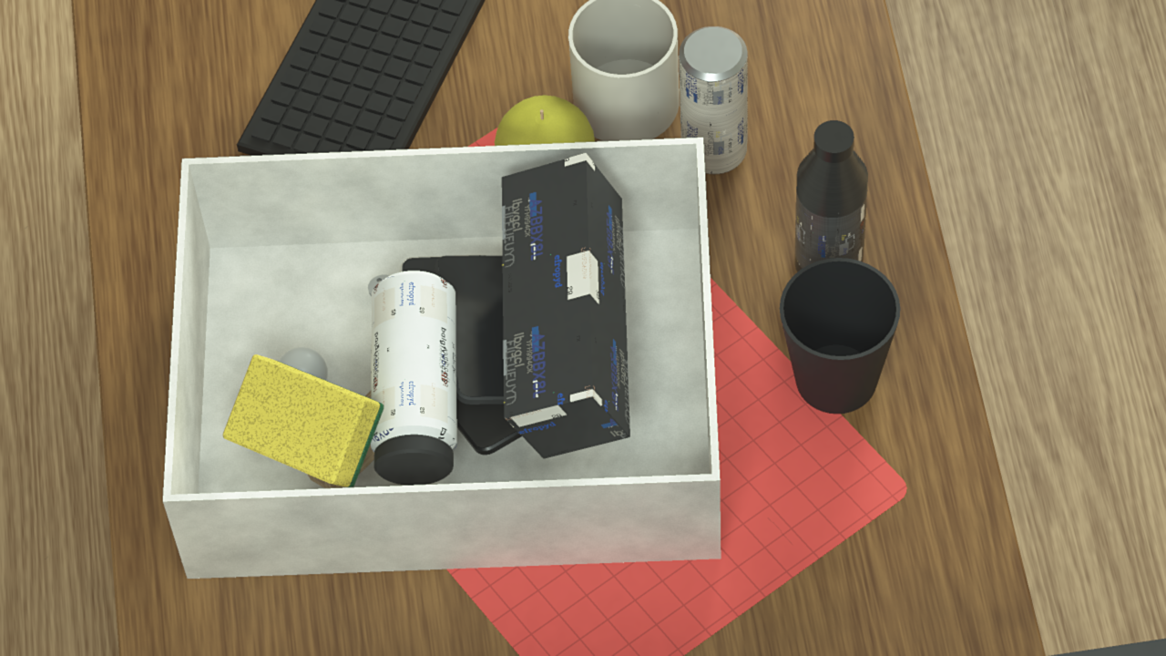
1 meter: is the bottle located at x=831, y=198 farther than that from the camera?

Yes

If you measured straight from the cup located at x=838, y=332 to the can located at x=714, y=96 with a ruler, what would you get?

0.21 meters

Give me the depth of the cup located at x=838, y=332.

2.47 meters

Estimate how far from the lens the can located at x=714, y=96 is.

2.49 meters

